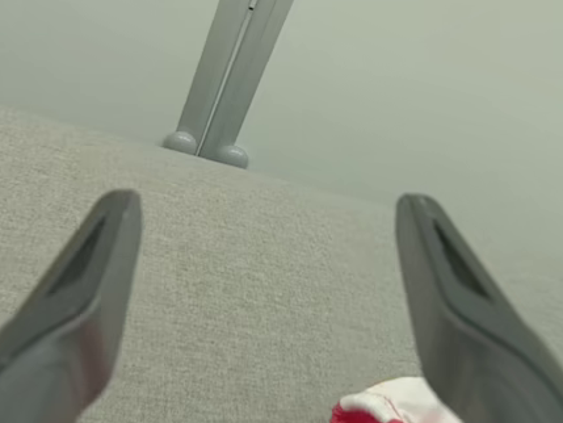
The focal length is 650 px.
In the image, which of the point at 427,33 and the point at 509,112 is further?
the point at 509,112

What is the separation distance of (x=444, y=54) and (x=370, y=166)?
0.533ft

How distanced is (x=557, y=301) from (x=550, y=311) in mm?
23

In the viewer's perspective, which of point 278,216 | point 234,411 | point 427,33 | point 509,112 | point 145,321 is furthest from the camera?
point 509,112

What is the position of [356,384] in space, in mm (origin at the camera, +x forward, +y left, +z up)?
(298, -34, -78)

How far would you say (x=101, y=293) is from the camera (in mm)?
82

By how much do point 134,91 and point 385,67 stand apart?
0.291m

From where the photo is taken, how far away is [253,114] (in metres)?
0.754

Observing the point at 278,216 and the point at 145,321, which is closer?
the point at 145,321

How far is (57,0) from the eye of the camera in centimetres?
64.9

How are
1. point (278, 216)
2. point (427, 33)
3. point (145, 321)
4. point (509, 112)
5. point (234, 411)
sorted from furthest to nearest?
1. point (509, 112)
2. point (427, 33)
3. point (278, 216)
4. point (145, 321)
5. point (234, 411)

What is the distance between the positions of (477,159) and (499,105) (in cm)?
7.6

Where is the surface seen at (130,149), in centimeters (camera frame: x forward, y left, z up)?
(41.8, 9.9, 4.2)

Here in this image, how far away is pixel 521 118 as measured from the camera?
2.651 feet

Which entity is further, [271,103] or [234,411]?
[271,103]

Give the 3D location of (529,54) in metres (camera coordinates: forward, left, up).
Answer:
(0.761, -0.295, 0.187)

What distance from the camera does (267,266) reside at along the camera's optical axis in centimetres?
34.8

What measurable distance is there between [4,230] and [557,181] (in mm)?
763

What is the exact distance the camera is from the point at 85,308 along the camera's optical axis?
0.078m

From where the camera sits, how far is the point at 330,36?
714 mm

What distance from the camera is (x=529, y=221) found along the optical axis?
89.7 centimetres

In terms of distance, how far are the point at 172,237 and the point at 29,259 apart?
0.079 m

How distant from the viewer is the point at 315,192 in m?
0.468
